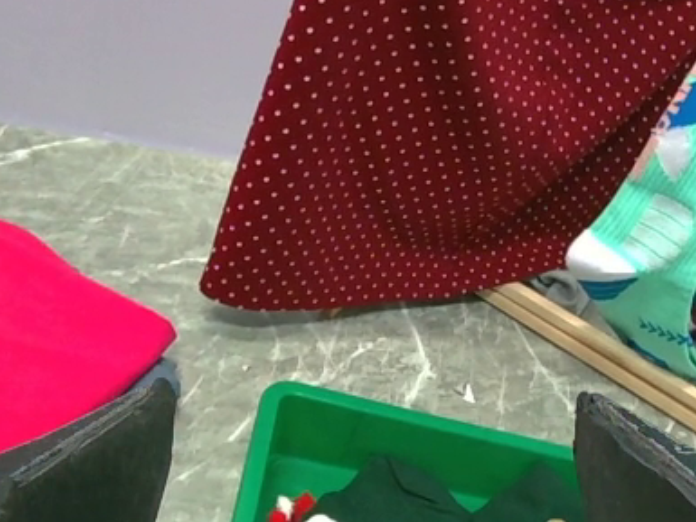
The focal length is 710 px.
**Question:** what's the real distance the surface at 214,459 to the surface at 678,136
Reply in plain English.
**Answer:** Straight-line distance, the surface at 214,459 to the surface at 678,136: 38 cm.

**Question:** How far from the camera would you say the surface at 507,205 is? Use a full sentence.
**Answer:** The camera sees the surface at 507,205 at a depth of 57 cm.

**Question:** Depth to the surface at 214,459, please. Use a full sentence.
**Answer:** From where the picture was taken, the surface at 214,459 is about 46 cm away.

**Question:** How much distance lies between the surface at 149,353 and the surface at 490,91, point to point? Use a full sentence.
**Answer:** The distance from the surface at 149,353 to the surface at 490,91 is 28 cm.

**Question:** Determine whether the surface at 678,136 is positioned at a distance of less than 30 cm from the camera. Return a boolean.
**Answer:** False

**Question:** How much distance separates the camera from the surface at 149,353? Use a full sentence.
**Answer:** The range from the camera to the surface at 149,353 is 46 cm.

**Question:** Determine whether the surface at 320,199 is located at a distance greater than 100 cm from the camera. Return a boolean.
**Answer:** False

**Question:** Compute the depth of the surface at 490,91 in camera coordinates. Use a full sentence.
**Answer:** Relative to the camera, the surface at 490,91 sits at a depth of 47 cm.

